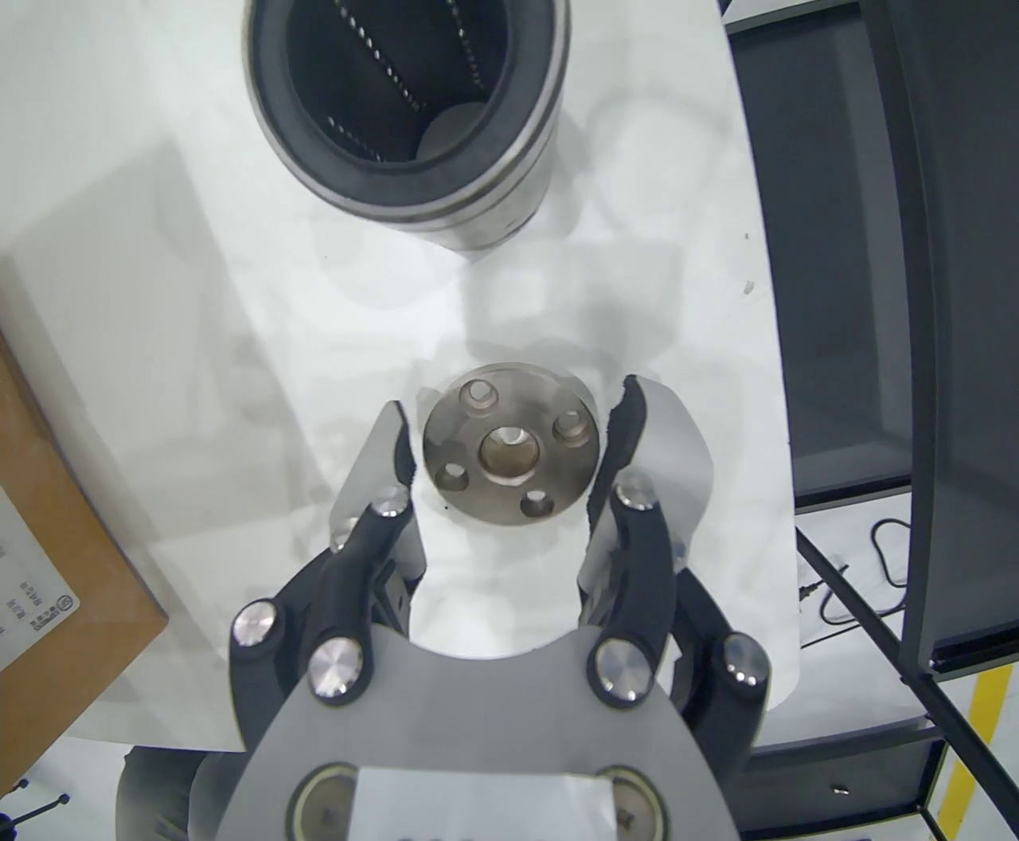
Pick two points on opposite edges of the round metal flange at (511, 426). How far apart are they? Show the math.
Actual size ≈ 5.1 cm
Edge pixels: (511, 363), (511, 524)
Size in the image = 524 - 363 = 161 px
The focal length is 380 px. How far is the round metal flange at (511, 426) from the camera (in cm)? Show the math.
Distance from the camera = focal length * actual size / size in the image = 380 * 5.1 / 161 = 12.0 cm
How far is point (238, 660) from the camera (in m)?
0.066
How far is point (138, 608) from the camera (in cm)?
18.7
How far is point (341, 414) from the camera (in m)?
0.150
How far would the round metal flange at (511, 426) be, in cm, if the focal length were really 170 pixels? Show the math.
Distance from the camera = focal length * actual size / size in the image = 170 * 5.1 / 161 = 5.4 cm
